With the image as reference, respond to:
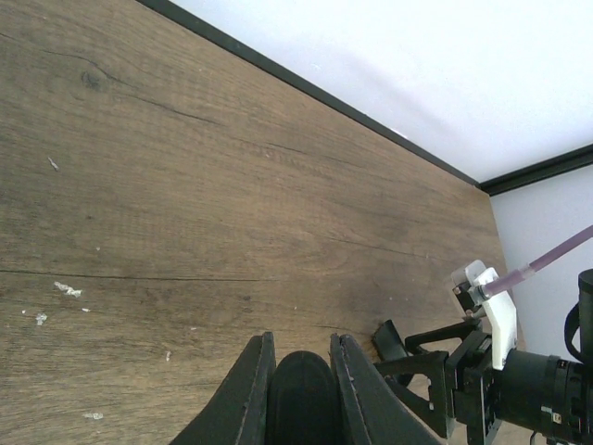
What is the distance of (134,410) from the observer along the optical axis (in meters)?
0.212

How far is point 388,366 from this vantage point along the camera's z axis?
0.323 m

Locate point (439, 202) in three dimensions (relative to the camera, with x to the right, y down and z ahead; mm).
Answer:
(224, -37, 582)

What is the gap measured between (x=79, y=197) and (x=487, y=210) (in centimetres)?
72.1

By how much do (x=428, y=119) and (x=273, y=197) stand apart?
0.346 m

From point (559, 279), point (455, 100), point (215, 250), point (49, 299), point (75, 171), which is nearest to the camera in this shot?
point (49, 299)

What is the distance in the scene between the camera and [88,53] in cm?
25.6

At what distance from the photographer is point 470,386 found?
26.5 centimetres

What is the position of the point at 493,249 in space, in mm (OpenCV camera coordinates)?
(368, 46, 687)

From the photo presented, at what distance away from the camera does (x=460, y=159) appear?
69.4cm

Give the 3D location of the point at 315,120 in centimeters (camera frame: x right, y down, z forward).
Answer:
(1.8, -12.1, 41.8)

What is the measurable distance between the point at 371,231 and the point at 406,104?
0.215m

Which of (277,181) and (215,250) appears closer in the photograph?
(215,250)

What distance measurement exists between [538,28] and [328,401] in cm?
48.6

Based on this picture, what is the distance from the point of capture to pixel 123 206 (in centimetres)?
24.2

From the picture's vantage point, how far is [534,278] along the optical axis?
0.707m

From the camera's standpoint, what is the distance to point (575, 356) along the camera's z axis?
0.908 ft

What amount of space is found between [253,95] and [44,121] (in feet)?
0.614

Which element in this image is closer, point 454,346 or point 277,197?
point 277,197

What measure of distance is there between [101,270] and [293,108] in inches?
10.23

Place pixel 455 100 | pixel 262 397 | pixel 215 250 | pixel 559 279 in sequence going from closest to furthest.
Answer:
pixel 262 397 → pixel 215 250 → pixel 455 100 → pixel 559 279

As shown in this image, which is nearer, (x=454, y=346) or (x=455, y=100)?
(x=454, y=346)

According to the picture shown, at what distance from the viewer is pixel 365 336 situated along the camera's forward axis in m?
0.369
